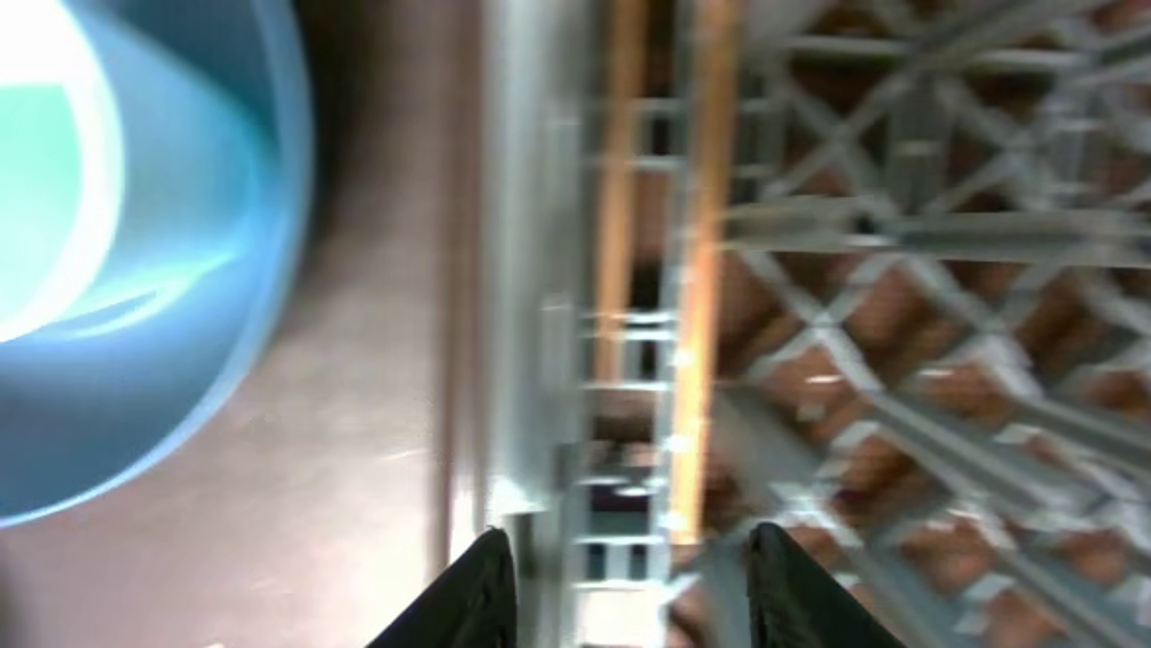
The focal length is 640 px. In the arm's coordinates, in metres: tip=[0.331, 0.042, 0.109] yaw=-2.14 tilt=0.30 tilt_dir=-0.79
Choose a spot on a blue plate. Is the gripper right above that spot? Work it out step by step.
Blue plate: at (114, 389)
Spot straight below the gripper: (596, 409)
Offset right in the image: about -0.148 m
Offset up in the image: about 0.007 m
Image right, in the arm's axes = (cos(yaw), sin(yaw)) = (cos(-2.14), sin(-2.14)) = (-0.539, -0.842)
Image up, in the arm's axes = (-sin(yaw), cos(yaw)) = (0.842, -0.539)
Move = offset right * image right + offset up * image up = -0.148 * (-0.539, -0.842) + 0.007 * (0.842, -0.539) = (0.086, 0.121) m
Goal = tip + move = (0.331, 0.042) + (0.086, 0.121) = (0.417, 0.163) m
Length of the move = sqrt(0.086^2 + 0.121^2) = 0.148 m
Lined up (within 0.02 m)? 0.148 >= 0.02, so no
